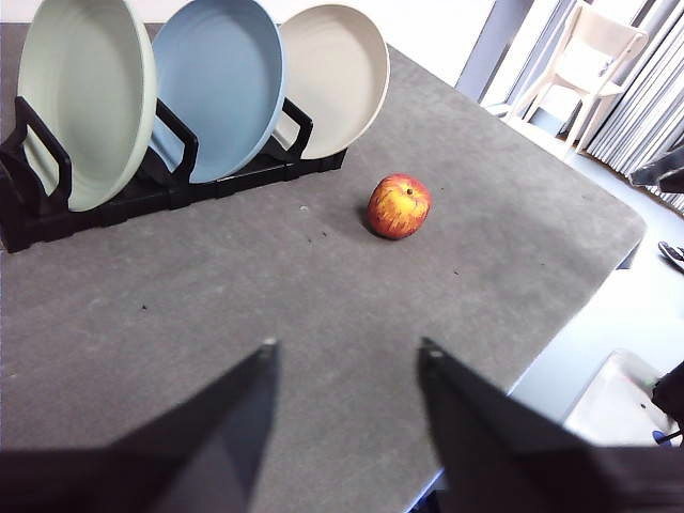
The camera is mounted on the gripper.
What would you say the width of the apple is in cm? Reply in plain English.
Best guess: 6.8 centimeters.

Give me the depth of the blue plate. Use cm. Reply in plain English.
It's roughly 53.7 centimeters from the lens.

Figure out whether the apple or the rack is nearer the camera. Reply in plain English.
Looks like the rack.

